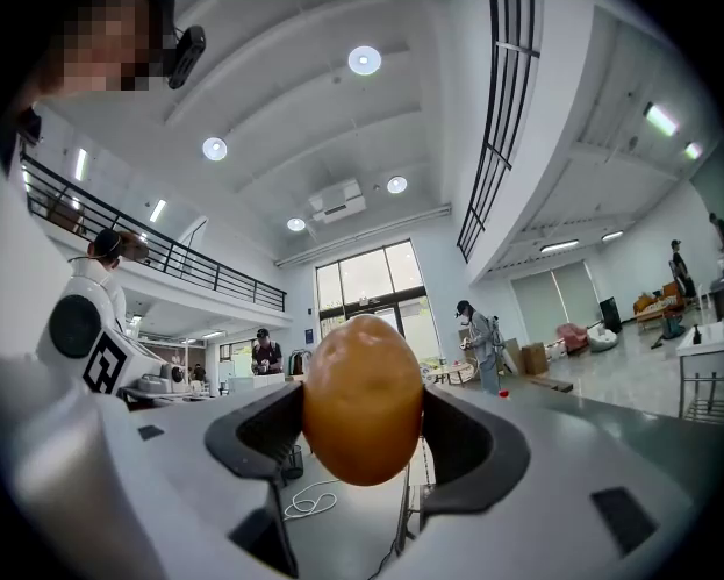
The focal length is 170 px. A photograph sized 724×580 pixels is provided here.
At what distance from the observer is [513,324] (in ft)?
11.71

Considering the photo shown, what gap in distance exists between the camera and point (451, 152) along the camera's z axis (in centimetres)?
304.4

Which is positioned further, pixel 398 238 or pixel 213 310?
pixel 398 238

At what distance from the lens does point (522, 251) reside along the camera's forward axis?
3.15 meters

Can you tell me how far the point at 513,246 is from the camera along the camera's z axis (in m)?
2.91

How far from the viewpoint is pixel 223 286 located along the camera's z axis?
11.812 feet

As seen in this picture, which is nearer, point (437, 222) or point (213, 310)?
point (213, 310)

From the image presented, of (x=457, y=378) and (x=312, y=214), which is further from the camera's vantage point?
(x=312, y=214)

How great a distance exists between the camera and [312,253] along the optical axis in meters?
5.62

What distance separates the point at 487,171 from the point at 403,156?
250.3cm

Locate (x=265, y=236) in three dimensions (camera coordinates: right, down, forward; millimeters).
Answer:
(-3186, -1792, 5310)

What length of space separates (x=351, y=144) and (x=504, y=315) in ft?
18.46

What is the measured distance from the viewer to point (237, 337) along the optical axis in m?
5.50

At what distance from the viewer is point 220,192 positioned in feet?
12.26

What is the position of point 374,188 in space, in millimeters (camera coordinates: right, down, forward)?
(363, -2912, 4684)

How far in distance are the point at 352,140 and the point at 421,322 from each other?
4.88m

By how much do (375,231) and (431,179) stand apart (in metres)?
2.29

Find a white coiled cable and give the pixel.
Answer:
(308,505)
